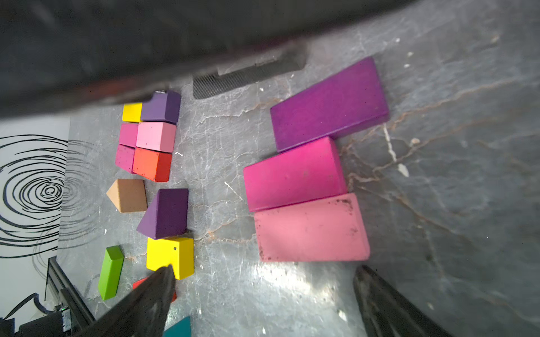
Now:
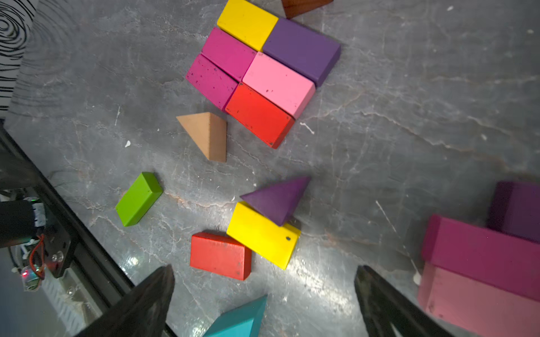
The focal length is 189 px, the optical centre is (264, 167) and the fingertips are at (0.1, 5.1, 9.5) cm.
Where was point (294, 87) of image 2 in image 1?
[156, 132]
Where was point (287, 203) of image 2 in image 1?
[154, 216]
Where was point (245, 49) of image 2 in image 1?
[134, 126]
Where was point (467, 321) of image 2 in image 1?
[286, 252]
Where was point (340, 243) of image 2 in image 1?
[216, 234]
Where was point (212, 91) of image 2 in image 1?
[126, 163]
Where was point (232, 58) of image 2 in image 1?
[130, 135]
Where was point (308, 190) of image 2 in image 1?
[189, 200]
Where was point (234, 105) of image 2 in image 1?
[135, 165]
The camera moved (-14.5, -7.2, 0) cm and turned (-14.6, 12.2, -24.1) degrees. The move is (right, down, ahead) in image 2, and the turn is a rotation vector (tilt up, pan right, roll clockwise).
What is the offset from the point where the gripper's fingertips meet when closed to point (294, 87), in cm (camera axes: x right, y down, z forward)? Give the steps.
Same point in image 1: (156, 132)
Lens distortion: small
With the camera's turn undone = (156, 132) rotated by (14.6, -12.2, 24.1) degrees = (120, 3)
Shift in x = 120 - 294 = -174 px
Pixels from centre = 120 - 264 = -144 px
Depth = (focal length * move right - pixels from centre * move ahead) / shift = (189 * (-14.5) - (-144) * 0) / (-174) = (-2740.5 - 0) / (-174) = -2740.5 / (-174) = 15.8 cm
Right of the camera ~ 2.5 cm
Down from the camera ~ -6.2 cm
From the fingertips = (right, down, depth) - fingertips = (2.5, -6.2, 15.8) - (0.1, 5.1, 9.5) = (2.4, -11.3, 6.3) cm
Between the fingers? no
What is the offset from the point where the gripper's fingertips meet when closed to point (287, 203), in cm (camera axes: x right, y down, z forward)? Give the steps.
Same point in image 1: (154, 216)
Lens distortion: small
With the camera's turn undone = (154, 216) rotated by (14.6, -12.2, 24.1) degrees = (90, 106)
Shift in x = 90 - 287 = -197 px
Pixels from centre = 90 - 264 = -174 px
Depth = (focal length * move right - pixels from centre * move ahead) / shift = (189 * (-14.5) - (-174) * 0) / (-197) = (-2740.5 - 0) / (-197) = -2740.5 / (-197) = 13.9 cm
Right of the camera ~ 1.7 cm
Down from the camera ~ 2.4 cm
From the fingertips = (right, down, depth) - fingertips = (1.7, 2.4, 13.9) - (0.1, 5.1, 9.5) = (1.6, -2.7, 4.4) cm
Between the fingers? no
